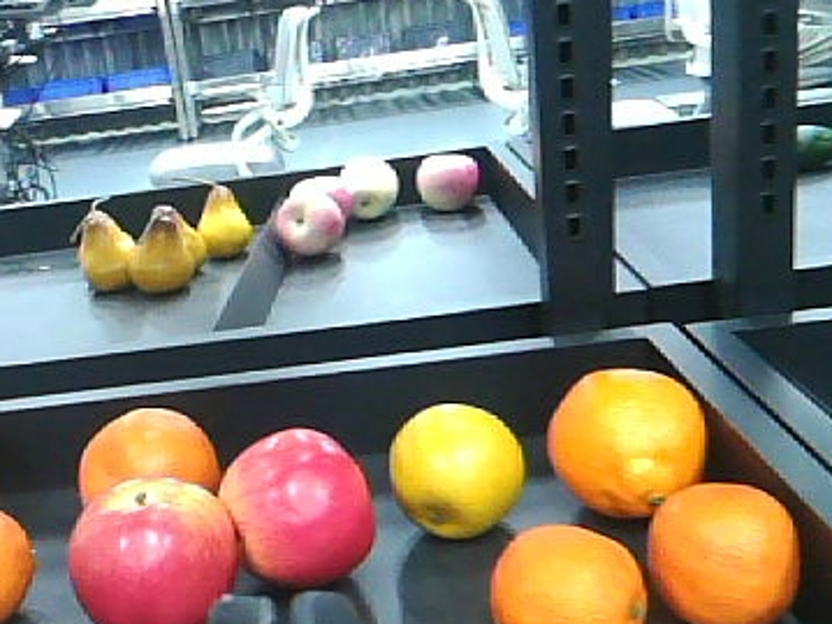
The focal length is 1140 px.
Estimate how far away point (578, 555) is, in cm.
56.4
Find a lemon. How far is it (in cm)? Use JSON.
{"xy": [455, 455], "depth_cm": 69.4}
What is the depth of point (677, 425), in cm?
69.0
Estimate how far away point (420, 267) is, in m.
1.331
